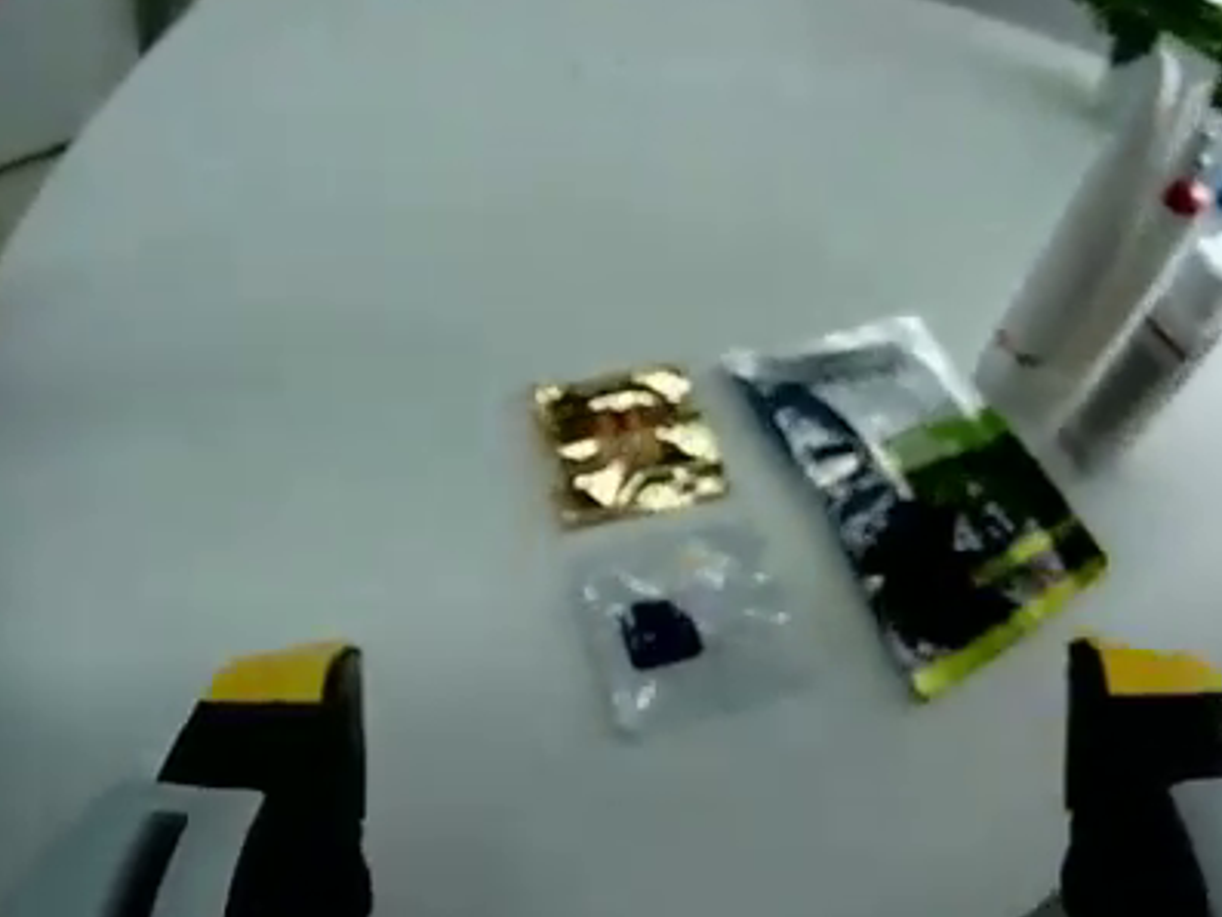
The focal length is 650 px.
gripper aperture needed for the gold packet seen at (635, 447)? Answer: Roughly 0.059 m.
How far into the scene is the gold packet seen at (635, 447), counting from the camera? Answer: Estimated at 0.236 m.
